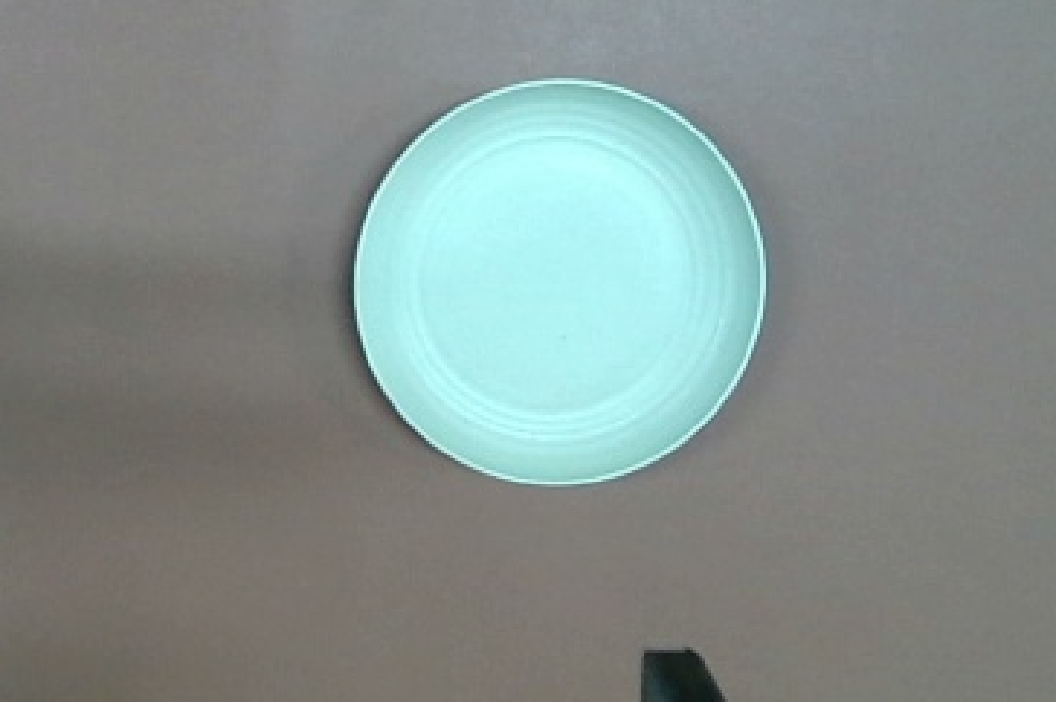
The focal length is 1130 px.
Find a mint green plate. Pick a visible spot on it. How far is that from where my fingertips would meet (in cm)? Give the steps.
Where the fingertips would meet: at (313, 674), depth ≈ 16.4 cm
Mint green plate: at (558, 259), depth ≈ 63.2 cm
Ahead = object depth - fingertip depth = 63.2 - 16.4 = 46.8 cm
Right of the fingertips ≈ 10.7 cm
Down from the fingertips ≈ -6.3 cm
Total distance = sqrt(ahead^2 + right^2 + down^2) = sqrt(46.8^2 + 10.7^2 + (-6.3)^2) = 48.4 cm
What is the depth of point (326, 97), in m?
0.63
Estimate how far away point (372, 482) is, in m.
0.66
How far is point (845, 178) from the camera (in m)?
0.62
